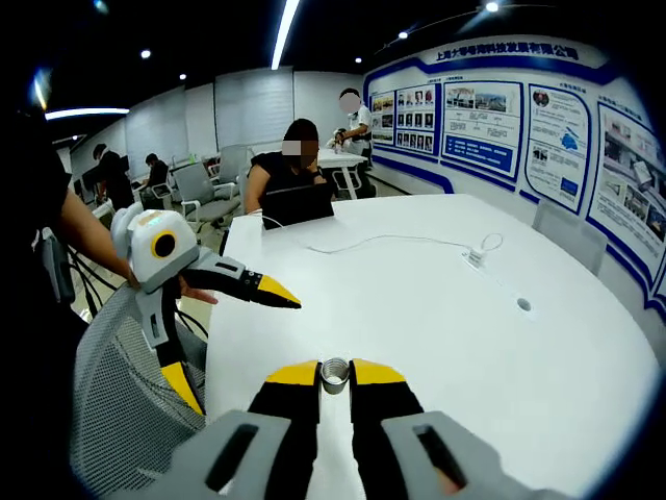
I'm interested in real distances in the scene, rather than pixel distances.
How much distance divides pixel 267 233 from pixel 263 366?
0.424 metres

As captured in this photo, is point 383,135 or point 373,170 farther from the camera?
point 373,170

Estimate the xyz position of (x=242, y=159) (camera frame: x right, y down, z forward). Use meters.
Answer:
(-1.304, -1.359, 2.630)

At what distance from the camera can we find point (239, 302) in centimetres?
37.5

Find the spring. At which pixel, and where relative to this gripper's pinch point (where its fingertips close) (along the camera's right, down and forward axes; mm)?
(333,376), offset (-6, 8, -11)

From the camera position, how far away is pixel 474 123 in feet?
5.786

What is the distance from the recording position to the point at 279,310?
36.1 cm

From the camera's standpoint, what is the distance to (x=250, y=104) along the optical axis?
3.374 m

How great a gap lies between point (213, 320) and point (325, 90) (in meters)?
4.960

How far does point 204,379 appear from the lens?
0.260 m

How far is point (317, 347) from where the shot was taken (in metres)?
0.299

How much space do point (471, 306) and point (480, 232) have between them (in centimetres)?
39.2

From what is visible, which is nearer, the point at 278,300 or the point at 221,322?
the point at 278,300

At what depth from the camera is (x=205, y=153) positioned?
352.8 cm

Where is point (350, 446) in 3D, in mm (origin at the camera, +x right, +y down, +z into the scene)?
(15, 208, 175)

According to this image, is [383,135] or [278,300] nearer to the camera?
[278,300]

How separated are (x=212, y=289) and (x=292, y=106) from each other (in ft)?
15.569

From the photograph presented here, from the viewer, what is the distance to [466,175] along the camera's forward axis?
7.121 ft
